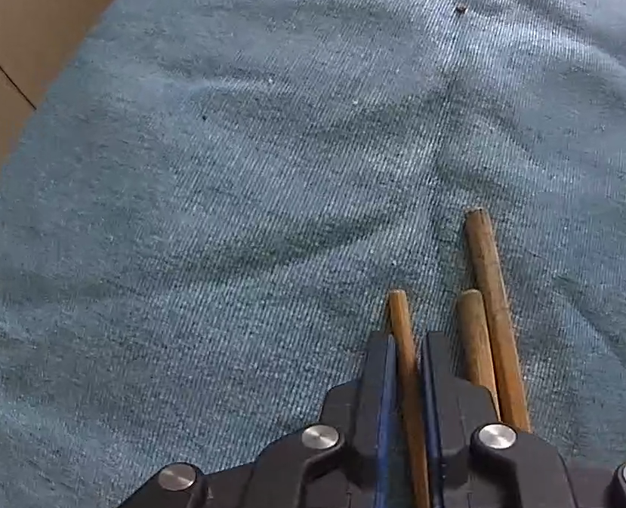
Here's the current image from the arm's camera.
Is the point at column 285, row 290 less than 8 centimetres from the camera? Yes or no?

No

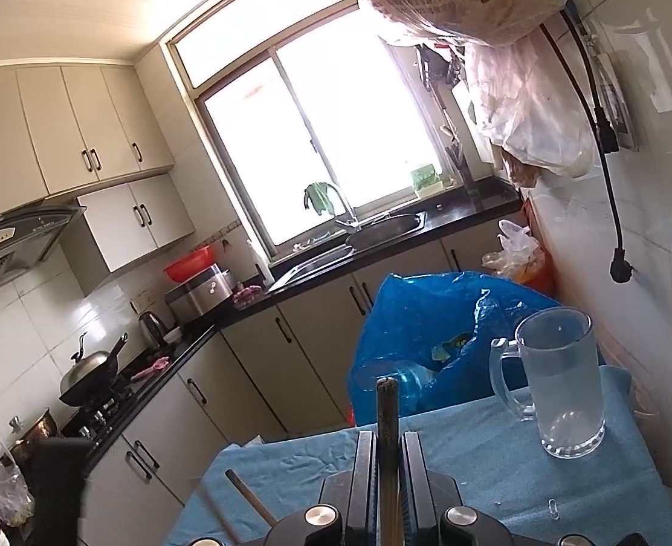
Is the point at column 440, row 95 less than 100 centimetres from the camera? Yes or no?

No

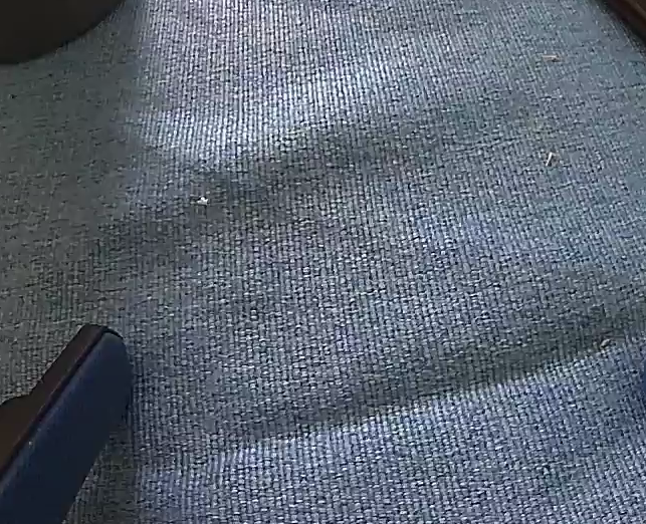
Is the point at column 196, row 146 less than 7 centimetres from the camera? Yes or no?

No

